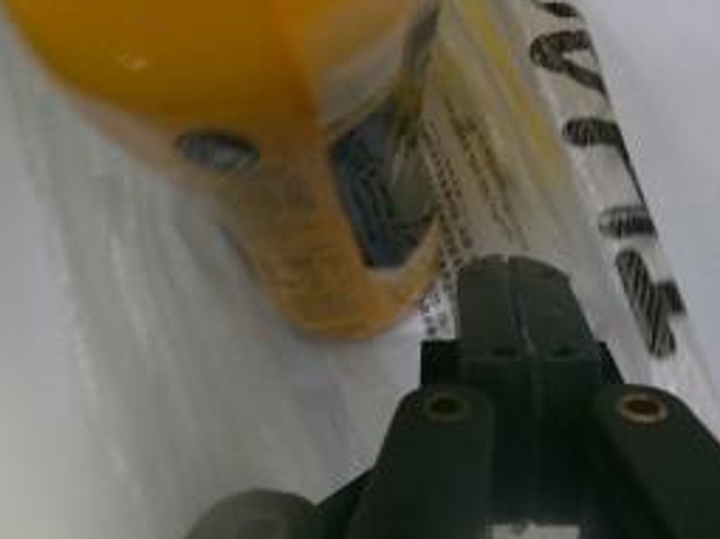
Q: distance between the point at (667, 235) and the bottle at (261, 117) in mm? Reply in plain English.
Around 159 mm, point to point.
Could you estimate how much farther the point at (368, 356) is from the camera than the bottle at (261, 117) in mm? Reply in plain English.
The point at (368, 356) is 106 mm farther back.
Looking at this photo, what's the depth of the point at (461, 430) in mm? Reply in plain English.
Somewhere near 66 mm.
